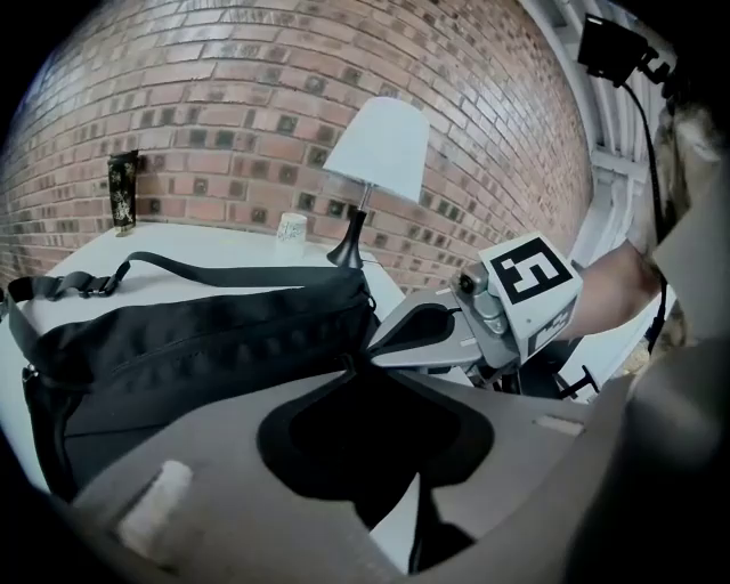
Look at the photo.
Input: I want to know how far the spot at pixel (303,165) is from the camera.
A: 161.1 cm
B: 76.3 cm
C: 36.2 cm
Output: C
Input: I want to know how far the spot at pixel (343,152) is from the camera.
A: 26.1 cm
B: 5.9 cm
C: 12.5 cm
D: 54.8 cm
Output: A
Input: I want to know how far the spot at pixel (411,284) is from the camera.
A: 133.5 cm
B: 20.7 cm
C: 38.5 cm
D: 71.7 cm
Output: D
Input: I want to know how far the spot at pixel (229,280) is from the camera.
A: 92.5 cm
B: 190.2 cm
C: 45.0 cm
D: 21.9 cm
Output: D
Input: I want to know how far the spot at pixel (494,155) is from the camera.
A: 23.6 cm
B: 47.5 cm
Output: B
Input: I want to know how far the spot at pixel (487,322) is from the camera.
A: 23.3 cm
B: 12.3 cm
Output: B
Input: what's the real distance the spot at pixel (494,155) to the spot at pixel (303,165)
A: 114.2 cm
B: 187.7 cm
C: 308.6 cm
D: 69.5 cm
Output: D
